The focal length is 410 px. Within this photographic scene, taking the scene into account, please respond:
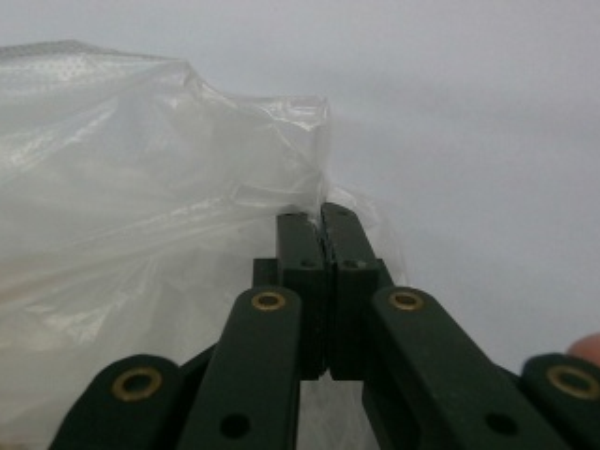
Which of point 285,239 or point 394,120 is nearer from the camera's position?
point 285,239

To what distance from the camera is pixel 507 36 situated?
146mm

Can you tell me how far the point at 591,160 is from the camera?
129mm

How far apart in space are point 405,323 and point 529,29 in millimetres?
132

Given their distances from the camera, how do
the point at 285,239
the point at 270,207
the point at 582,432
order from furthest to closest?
the point at 270,207
the point at 285,239
the point at 582,432

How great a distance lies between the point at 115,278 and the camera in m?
0.141

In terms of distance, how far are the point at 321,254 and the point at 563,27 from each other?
12.6 cm

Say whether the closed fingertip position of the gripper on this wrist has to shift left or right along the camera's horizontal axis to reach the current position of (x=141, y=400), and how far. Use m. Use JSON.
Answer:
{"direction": "left", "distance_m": 0.027}

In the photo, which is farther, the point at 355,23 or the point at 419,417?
the point at 355,23

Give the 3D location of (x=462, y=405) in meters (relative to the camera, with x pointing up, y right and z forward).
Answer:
(-0.023, 0.020, 0.051)

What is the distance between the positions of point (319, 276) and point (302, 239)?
15 mm

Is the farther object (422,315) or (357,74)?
(357,74)

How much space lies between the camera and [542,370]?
60mm

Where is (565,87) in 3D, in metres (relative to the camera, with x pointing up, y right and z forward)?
(0.046, 0.088, 0.137)

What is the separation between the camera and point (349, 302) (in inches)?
3.17

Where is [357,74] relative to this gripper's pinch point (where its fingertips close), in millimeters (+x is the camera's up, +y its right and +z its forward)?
(66, 16, 47)

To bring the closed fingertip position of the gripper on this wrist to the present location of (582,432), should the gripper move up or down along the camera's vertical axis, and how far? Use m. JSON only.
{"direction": "down", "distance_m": 0.019}

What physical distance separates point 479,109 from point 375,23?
0.054 metres

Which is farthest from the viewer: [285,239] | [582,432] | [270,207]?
[270,207]

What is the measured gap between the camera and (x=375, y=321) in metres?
0.071

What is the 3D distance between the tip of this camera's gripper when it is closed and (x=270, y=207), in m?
0.037

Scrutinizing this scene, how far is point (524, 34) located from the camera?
0.145 metres

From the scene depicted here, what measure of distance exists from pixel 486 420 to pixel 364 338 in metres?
0.031

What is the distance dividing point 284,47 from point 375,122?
51mm

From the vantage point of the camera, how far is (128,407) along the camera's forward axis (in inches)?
2.08

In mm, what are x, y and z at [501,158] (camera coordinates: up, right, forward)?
(23, 68, 140)

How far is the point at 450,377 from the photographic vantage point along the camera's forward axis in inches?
2.20
